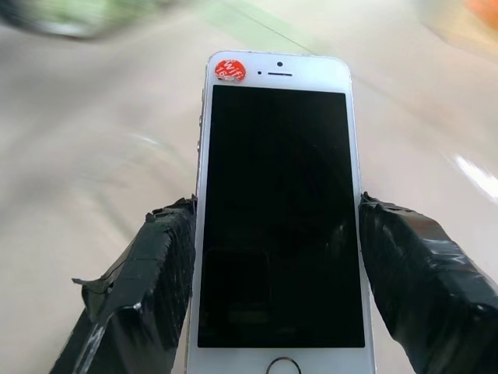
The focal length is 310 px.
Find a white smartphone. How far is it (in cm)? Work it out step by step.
Location: (279, 211)
Edges: (198, 212), (357, 212)
Apparent size = 357 − 198 = 159 px
Physical size ≈ 5.1 cm
Distance = focal length × physical size / apparent size = 310 × 5.1 / 159 = 9.9 cm
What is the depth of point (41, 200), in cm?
17.9
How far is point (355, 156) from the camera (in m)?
0.106
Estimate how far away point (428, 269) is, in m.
0.061
